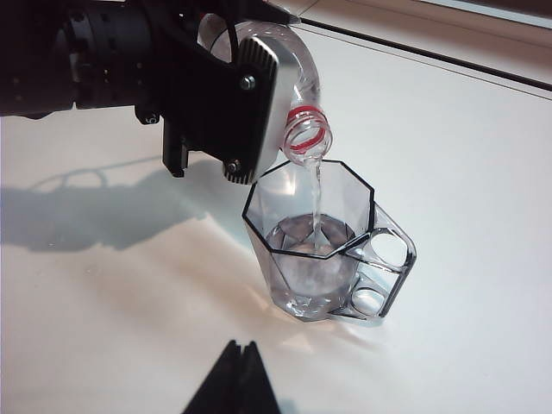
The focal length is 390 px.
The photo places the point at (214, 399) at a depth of 3.1 inches.
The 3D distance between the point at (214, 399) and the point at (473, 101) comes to 18.3 inches.
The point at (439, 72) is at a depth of 19.2 inches.
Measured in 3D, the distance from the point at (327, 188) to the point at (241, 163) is 3.2 inches.
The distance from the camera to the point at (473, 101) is 17.6 inches.
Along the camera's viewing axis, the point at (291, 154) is 9.0 inches out.
